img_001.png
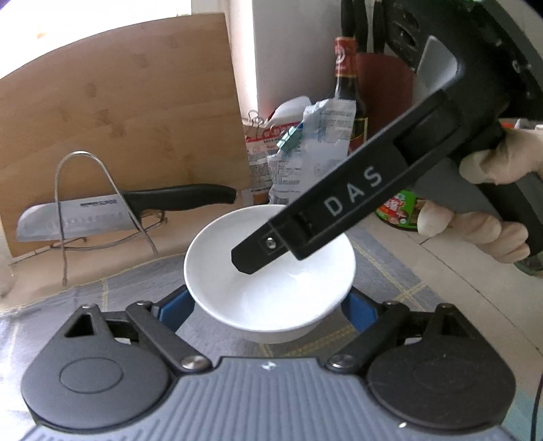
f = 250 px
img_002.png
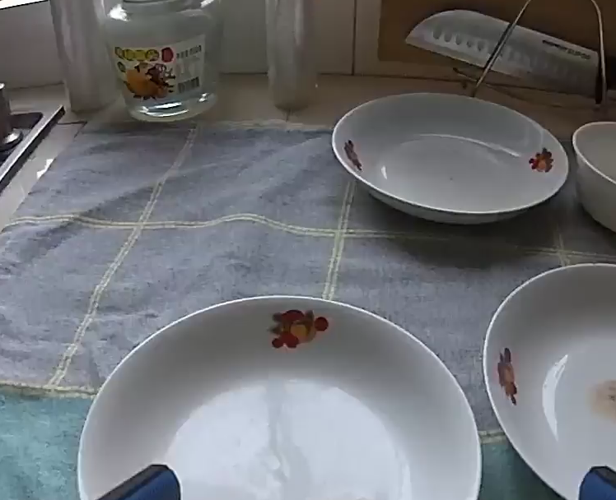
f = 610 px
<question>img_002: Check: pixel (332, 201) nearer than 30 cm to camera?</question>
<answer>No.</answer>
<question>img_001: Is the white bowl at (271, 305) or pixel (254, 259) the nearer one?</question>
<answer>Pixel (254, 259).</answer>
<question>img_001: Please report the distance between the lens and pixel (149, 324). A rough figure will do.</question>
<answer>8 cm.</answer>
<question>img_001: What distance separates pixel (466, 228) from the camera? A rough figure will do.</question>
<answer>11 cm.</answer>
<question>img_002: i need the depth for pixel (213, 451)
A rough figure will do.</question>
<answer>29 cm.</answer>
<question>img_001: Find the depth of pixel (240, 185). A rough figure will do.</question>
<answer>31 cm.</answer>
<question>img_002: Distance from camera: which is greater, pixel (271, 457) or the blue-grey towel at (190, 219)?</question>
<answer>The blue-grey towel at (190, 219).</answer>
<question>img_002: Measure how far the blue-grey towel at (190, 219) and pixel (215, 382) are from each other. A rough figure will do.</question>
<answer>16 cm.</answer>
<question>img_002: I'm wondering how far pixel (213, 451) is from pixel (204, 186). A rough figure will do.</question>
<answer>24 cm.</answer>
